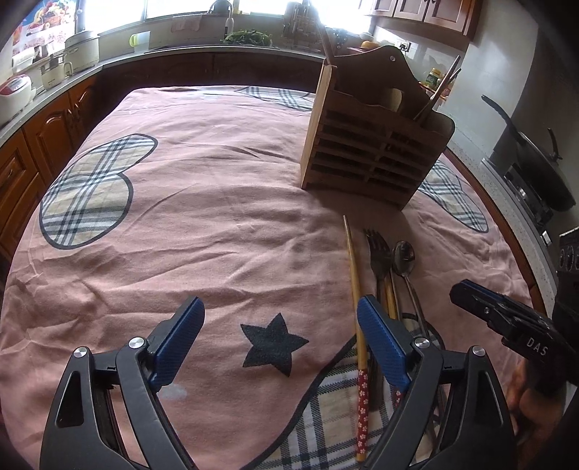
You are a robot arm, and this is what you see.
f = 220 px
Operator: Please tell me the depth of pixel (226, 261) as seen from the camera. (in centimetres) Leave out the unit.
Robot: 17
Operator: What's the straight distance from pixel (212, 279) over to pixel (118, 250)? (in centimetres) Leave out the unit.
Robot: 9
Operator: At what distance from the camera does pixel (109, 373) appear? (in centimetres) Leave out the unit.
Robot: 5
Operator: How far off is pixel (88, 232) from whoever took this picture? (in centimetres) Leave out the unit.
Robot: 16
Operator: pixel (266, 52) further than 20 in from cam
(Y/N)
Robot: Y
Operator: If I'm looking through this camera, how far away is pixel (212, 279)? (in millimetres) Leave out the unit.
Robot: 158
